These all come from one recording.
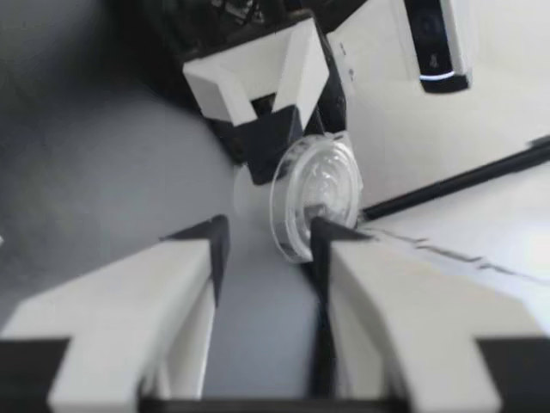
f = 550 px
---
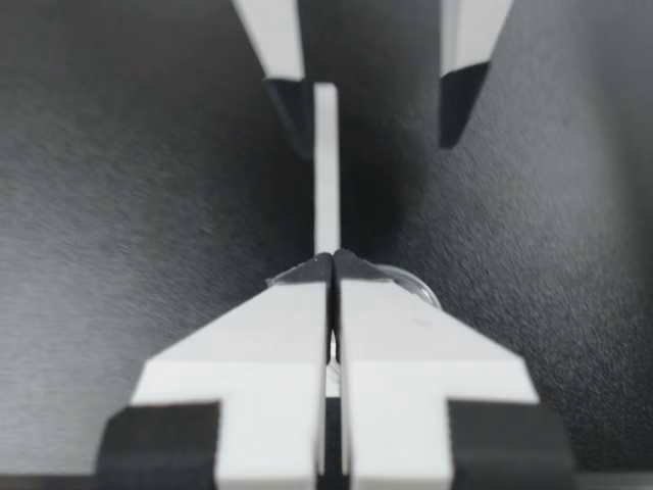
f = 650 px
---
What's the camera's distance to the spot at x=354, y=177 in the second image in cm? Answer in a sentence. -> I'd estimate 28.1 cm.
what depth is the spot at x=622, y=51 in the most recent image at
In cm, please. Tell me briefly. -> 30.8 cm.
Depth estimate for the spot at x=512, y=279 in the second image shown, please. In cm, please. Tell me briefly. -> About 26.0 cm.
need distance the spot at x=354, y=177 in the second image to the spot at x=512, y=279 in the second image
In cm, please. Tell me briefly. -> Just about 7.9 cm.
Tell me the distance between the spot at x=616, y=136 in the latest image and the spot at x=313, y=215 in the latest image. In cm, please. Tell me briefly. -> Straight line: 14.0 cm.
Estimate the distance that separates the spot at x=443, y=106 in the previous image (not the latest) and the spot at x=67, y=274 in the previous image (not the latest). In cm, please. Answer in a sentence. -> My estimate is 59.1 cm.
